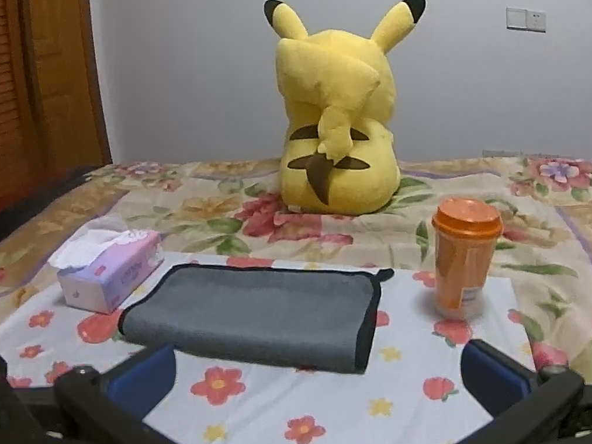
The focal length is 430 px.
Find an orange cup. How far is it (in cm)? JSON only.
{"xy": [469, 226], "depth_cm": 45.3}
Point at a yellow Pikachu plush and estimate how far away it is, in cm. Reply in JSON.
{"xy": [333, 76], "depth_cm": 72.8}
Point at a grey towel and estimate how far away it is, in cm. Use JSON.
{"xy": [274, 316], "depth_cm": 51.6}
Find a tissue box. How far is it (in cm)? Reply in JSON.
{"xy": [102, 284], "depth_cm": 52.3}
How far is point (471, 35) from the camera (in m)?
1.54
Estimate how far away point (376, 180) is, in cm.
82.8
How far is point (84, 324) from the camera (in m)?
0.52
